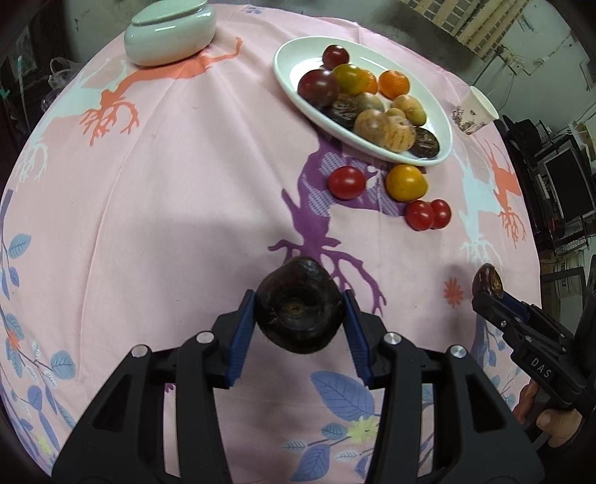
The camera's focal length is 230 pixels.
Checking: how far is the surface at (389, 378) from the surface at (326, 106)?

roughly 22.2 centimetres

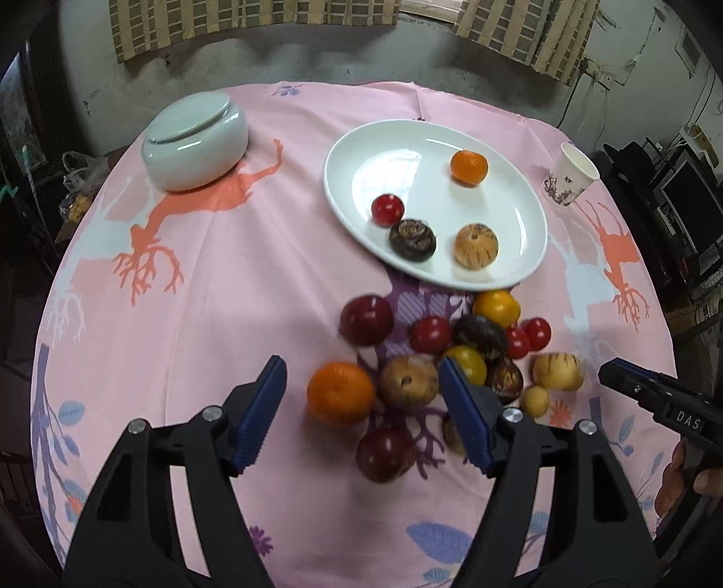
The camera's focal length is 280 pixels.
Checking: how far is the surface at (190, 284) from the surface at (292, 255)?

roughly 9.8 centimetres

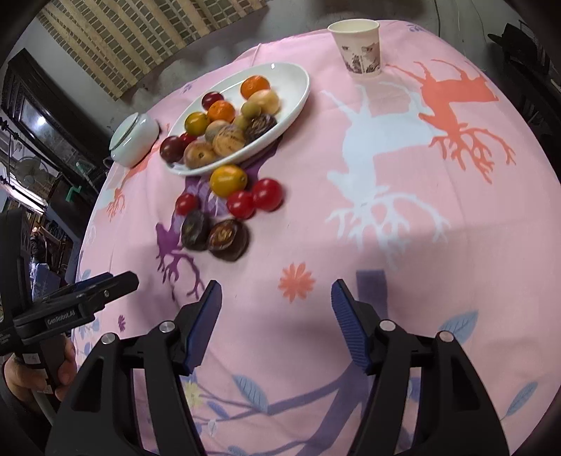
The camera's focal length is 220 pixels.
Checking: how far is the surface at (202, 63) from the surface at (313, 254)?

roughly 107.5 centimetres

